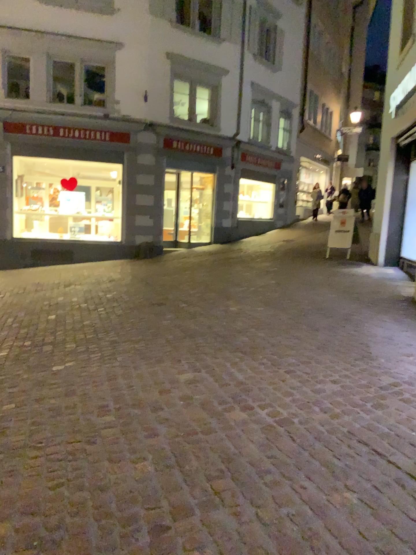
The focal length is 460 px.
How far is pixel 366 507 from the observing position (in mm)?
1889

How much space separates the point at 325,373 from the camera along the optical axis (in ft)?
11.2

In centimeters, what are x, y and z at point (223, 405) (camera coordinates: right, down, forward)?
(10, 86, 296)

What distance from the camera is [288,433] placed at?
99.7 inches

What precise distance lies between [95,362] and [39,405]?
84 centimetres

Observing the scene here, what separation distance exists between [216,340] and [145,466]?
2.13 m

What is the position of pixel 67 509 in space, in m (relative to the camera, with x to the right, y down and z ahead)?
(-0.61, 1.05, 2.02)

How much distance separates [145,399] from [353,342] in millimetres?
2012

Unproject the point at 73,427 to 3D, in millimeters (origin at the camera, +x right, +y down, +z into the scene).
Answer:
(-819, 954, 2818)

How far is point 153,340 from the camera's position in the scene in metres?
4.50

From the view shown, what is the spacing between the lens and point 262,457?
2.31 meters

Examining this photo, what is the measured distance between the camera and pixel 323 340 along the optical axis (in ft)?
13.9

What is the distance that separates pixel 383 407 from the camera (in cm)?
279

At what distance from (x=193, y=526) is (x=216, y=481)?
31 cm

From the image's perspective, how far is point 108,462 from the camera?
239 cm

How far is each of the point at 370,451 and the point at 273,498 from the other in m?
0.63

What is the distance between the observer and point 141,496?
2070 mm
